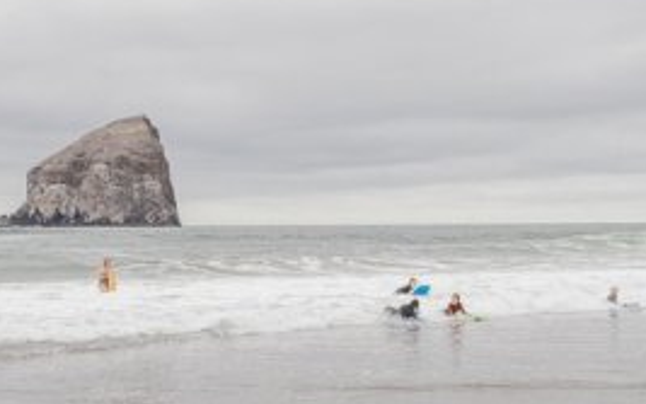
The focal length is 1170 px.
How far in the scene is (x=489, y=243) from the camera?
69096 millimetres

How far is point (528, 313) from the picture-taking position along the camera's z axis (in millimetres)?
25321

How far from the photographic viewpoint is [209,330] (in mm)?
20239

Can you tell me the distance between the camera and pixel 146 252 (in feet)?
184

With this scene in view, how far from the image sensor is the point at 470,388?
1287 centimetres

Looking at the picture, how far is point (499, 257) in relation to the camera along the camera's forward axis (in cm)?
5303

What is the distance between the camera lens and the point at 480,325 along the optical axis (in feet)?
73.0

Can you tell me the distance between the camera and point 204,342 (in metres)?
18.4

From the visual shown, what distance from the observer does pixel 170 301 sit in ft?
84.9
